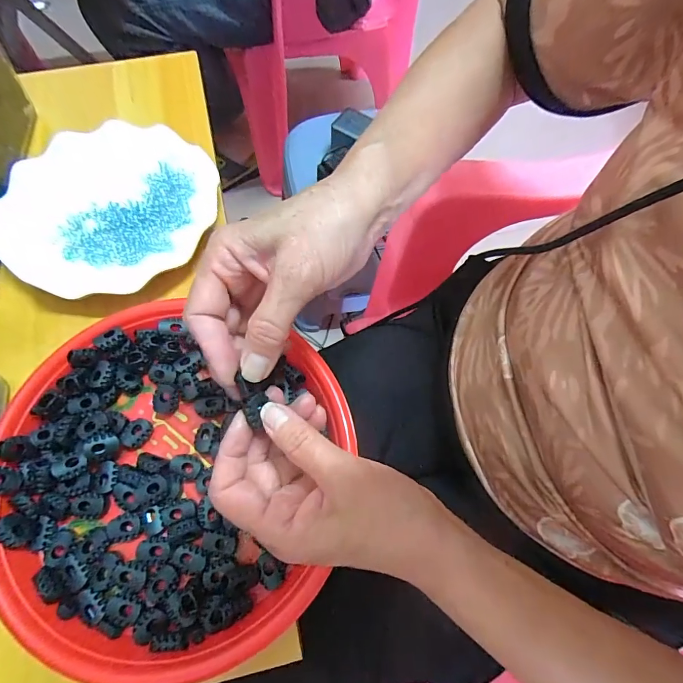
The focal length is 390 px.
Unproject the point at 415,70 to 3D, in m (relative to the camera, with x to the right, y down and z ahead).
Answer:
(0.049, -0.179, 0.274)

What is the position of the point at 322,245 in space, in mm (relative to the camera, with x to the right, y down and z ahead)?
(-10, -47, 197)

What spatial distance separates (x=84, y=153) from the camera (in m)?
0.365

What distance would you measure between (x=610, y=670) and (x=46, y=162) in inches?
21.25

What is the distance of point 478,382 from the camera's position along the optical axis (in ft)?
1.102

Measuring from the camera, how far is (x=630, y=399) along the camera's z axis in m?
0.218

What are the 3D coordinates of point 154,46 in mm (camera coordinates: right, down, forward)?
(-312, -486, 666)

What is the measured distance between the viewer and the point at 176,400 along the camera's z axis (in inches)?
11.13

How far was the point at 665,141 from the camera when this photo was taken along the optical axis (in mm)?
209

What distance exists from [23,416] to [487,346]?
13.92 inches

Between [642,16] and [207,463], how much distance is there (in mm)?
360

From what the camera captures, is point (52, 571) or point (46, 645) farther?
point (52, 571)

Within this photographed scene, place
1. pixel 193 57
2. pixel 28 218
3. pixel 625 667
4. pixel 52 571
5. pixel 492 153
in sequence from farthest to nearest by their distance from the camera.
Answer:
pixel 193 57, pixel 492 153, pixel 28 218, pixel 52 571, pixel 625 667

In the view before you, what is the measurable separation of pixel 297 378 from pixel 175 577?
15.1 cm

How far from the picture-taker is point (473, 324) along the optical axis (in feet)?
1.170

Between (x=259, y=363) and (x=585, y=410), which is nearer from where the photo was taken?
(x=259, y=363)

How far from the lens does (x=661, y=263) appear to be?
0.204 meters

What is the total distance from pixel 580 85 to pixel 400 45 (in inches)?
32.73

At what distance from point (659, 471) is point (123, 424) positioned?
0.327 m

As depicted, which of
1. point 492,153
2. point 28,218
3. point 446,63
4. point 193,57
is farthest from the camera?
point 193,57

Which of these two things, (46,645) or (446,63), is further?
(446,63)

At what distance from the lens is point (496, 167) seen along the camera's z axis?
42.4 centimetres

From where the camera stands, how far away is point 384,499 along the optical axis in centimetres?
17.8
